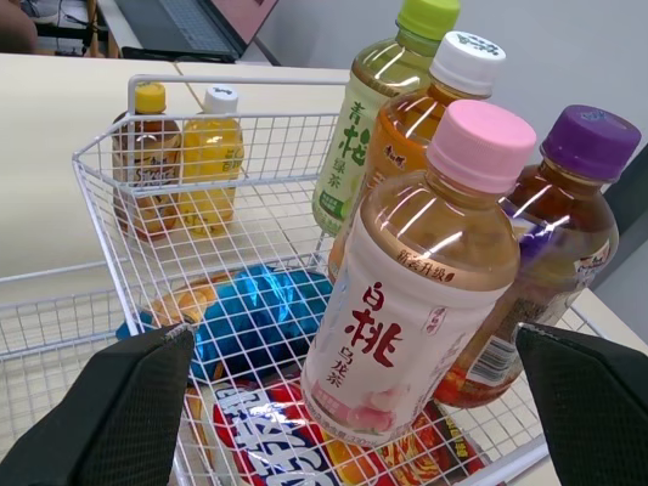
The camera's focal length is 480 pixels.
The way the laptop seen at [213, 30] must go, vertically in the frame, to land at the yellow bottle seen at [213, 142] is down.
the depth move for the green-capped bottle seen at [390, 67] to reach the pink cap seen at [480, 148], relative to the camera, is closer
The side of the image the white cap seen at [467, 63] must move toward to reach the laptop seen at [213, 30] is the left.
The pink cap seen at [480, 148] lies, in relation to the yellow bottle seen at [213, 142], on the right side of it in the image.
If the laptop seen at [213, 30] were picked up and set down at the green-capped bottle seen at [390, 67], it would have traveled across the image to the right.
